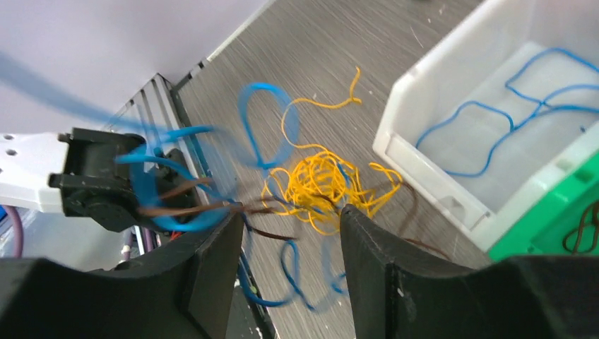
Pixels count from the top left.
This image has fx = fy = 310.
Operator: Guess how far the spot at pixel (431,289) is from the lens. Give it in centimetres.
Robot: 5.0
Operator: Distance of the spot at pixel (236,87) from the lens? Give it in centimetres.
Robot: 45.2
Operator: Please determine how far apart the spot at pixel (93,203) and the spot at pixel (431,289) are. Give it in centimetres.
Robot: 30.7
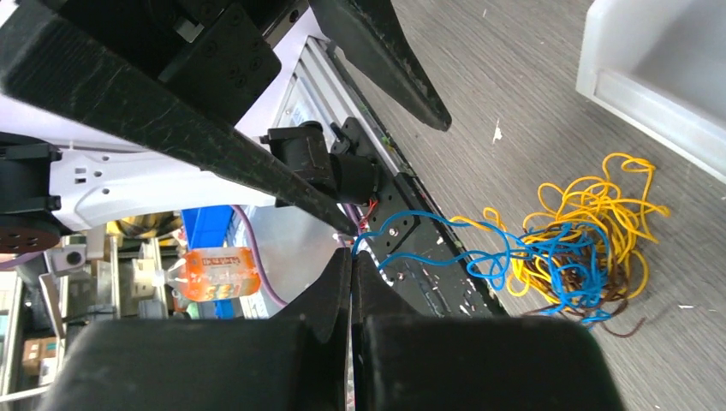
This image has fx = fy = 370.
Operator: Guess how far the spot at pixel (99,122) is from the lens. Give it in centimetres.
Robot: 9.8
Operator: Distance of the spot at pixel (299,131) from the lens? Give it in centimetres.
Robot: 40.2
Operator: Please determine how far apart the spot at pixel (615,68) and the spot at pixel (529,65) are. Give it in centimetres.
Robot: 9.2
